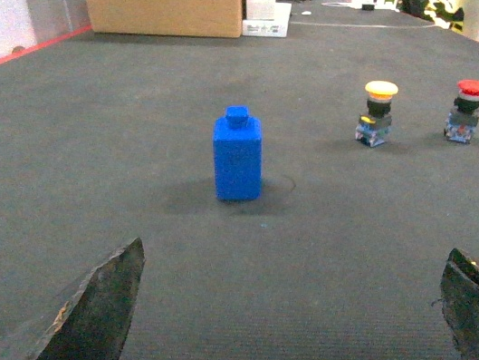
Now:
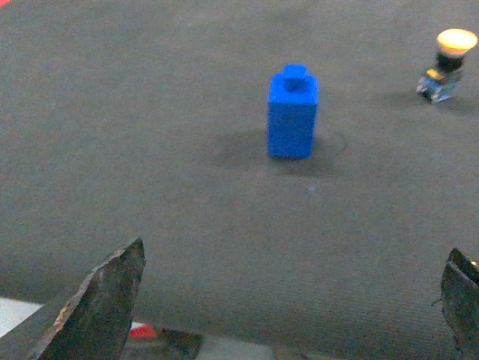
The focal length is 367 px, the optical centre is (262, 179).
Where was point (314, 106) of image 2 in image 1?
[258, 142]
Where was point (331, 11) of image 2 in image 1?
[270, 83]
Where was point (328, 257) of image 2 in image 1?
[287, 288]
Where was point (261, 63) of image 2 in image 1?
[207, 124]
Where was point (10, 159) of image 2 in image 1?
out of view
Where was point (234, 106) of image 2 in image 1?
[181, 160]
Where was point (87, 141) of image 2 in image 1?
[20, 199]
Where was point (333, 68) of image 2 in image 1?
[276, 125]
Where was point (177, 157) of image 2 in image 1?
[120, 207]
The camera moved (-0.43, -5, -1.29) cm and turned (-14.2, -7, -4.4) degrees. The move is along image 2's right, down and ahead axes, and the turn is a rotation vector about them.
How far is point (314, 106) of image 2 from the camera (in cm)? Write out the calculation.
Same point in image 1: (258, 142)
Lens distortion: small
With the camera's turn undone = (258, 142) rotated by (14.2, 7, 4.4) degrees = (311, 47)
Disparity in y = 47 - 106 = -59 px
Pixels from centre = 47 - 179 = -132 px
Depth = (focal length * move down - pixels from centre * move ahead) / disparity = (367 * (-5) - (-132) * (-1.29)) / (-59) = (-1835 - 170.28) / (-59) = -2005.28 / (-59) = 34.0 cm
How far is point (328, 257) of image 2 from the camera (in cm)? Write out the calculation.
Same point in image 1: (287, 288)
Lens distortion: small
With the camera's turn undone = (287, 288) rotated by (14.2, 7, 4.4) degrees = (326, 198)
Disparity in y = 198 - 257 = -59 px
Pixels from centre = 198 - 179 = 19 px
Depth = (focal length * move down - pixels from centre * move ahead) / disparity = (367 * (-5) - 19 * (-1.29)) / (-59) = (-1835 - (-24.51)) / (-59) = -1810.49 / (-59) = 30.7 cm
